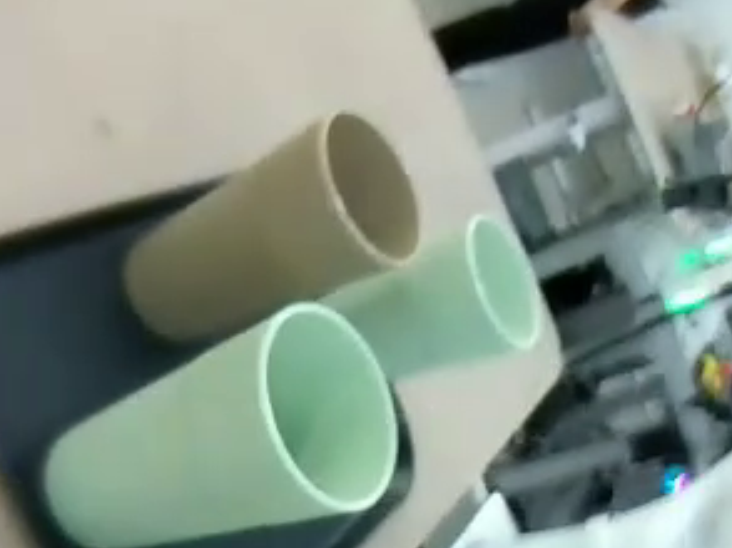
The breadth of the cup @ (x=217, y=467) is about 0.071 meters.
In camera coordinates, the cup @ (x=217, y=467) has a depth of 0.343 meters.
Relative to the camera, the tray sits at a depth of 0.447 meters.
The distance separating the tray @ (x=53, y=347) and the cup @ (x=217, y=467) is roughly 0.163 meters.
